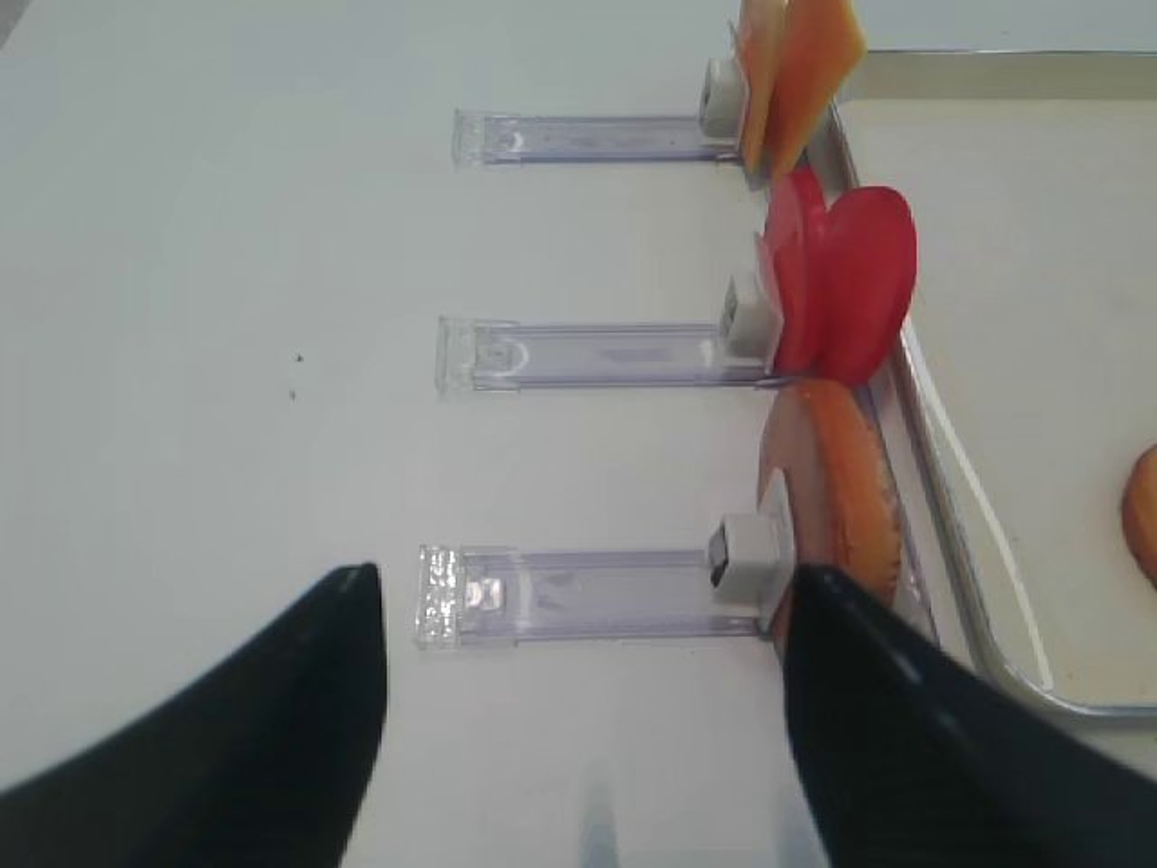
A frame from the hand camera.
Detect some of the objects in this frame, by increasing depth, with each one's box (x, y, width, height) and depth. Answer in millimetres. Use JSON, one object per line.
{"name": "brown toy bun", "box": [759, 380, 143, 224], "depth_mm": 250}
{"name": "clear plastic rail", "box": [416, 546, 341, 103], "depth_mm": 329}
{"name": "red toy tomato slice", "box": [817, 186, 100, 201], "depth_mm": 336}
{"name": "red toy tomato slice", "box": [757, 168, 69, 206], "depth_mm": 353}
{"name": "beige tray", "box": [810, 52, 347, 666], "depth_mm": 395}
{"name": "clear plastic rail", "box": [436, 318, 341, 78], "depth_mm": 396}
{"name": "orange toy cheese slice", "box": [765, 0, 101, 177], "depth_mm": 402}
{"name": "clear plastic rail", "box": [452, 110, 286, 56], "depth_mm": 486}

